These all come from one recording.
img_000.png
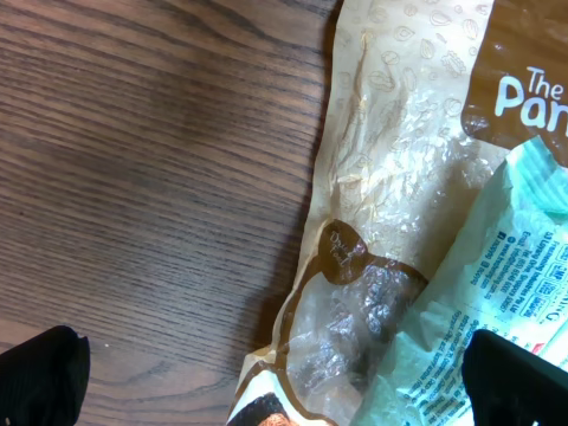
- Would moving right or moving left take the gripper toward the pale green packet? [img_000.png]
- right
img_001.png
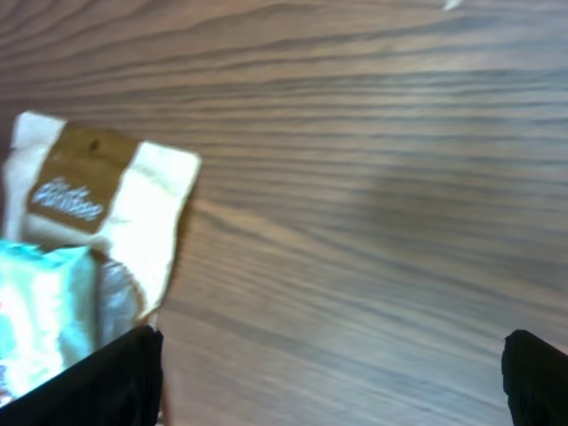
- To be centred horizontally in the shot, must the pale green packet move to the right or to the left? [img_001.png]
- right
